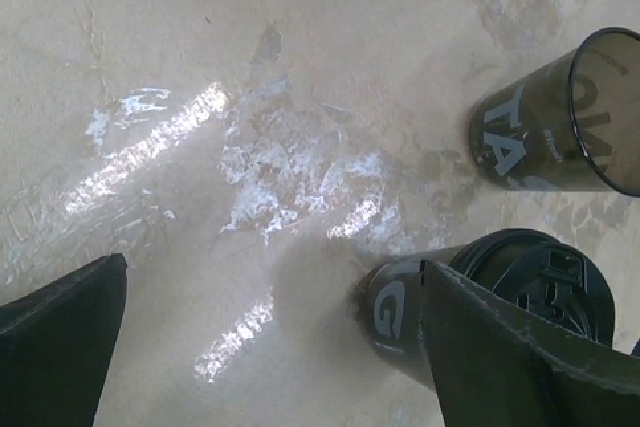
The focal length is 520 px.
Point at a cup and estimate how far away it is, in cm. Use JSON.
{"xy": [595, 121], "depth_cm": 31.9}
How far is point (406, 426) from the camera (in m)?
0.30
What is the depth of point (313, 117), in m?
0.30
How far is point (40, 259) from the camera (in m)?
0.23
